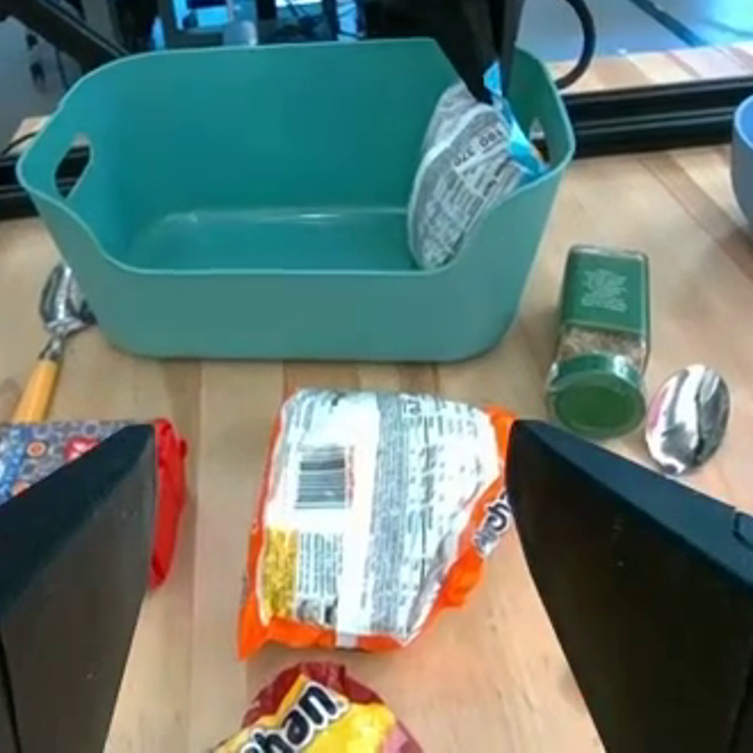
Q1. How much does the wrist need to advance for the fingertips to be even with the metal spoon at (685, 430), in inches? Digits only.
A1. 8.2

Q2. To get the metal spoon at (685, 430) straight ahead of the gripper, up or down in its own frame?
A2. down

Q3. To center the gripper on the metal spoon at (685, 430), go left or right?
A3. right

